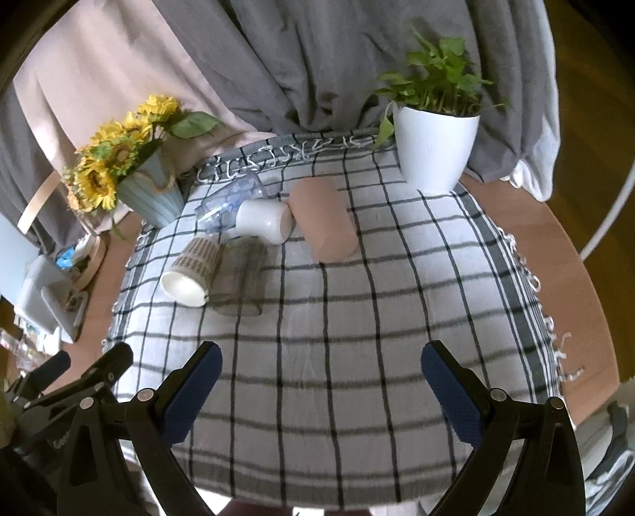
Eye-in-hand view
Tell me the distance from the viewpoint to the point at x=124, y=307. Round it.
36 cm
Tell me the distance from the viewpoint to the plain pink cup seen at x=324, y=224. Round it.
31 cm
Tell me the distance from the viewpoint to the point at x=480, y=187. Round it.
39 cm
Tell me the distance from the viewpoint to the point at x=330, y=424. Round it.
22 cm
